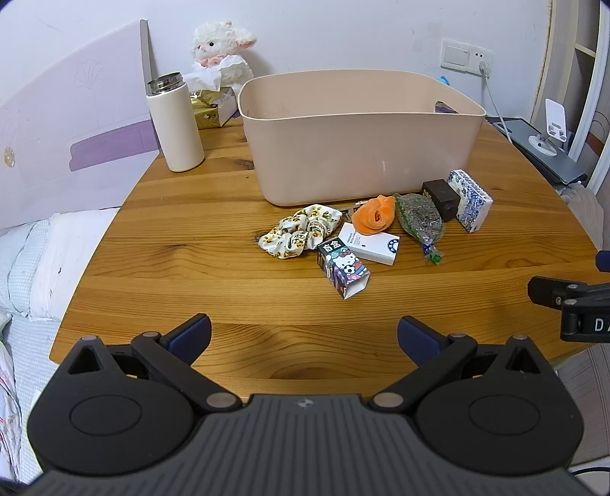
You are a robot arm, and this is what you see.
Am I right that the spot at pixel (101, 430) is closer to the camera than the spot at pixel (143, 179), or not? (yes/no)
Yes.
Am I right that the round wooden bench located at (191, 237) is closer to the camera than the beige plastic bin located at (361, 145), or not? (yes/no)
No.
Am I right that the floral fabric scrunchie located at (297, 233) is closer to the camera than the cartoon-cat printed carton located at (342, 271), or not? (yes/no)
No.
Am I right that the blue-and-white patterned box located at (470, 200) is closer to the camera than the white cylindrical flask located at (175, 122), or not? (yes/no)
Yes.
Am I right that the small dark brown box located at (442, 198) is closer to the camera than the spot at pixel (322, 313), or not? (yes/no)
No.
